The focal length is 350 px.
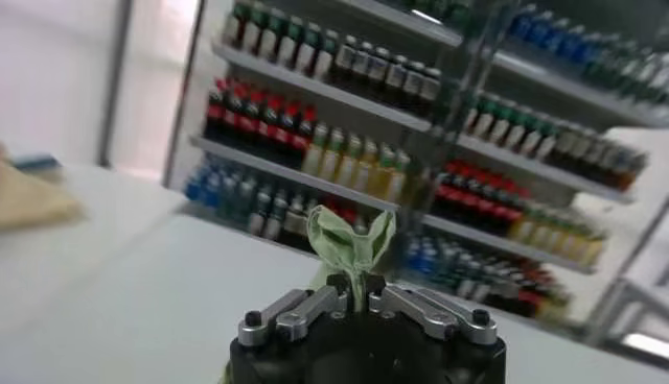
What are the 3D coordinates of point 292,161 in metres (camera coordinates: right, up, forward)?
(-0.175, 0.149, 1.424)

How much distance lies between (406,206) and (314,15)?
0.922 metres

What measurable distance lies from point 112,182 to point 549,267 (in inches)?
82.05

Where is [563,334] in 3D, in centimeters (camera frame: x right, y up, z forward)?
(105.9, -63.2, 157.6)

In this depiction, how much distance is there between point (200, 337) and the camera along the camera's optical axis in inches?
15.16

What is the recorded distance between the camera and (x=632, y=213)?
1570mm

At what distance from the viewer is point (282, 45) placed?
131.5cm

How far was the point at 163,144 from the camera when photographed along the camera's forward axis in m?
2.120

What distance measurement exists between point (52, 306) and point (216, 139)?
109.7 centimetres

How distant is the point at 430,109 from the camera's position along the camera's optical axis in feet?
4.614

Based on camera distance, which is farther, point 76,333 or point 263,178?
point 263,178

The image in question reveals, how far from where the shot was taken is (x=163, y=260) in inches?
19.06

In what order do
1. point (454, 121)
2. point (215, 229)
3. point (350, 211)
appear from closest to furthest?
1. point (215, 229)
2. point (454, 121)
3. point (350, 211)

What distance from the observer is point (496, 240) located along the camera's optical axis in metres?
1.480

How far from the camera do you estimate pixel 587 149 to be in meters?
1.441

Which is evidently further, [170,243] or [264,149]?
[264,149]

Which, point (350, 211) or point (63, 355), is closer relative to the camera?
point (63, 355)

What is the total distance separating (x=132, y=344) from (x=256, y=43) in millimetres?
1222

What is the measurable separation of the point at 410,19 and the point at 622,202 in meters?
1.231

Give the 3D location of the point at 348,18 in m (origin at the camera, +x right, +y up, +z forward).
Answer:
(0.060, 0.772, 1.478)

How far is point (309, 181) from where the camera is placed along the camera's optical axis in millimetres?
1398

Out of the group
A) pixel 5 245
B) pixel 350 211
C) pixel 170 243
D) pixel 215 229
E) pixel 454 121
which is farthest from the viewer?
pixel 350 211

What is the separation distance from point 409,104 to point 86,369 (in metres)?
1.325
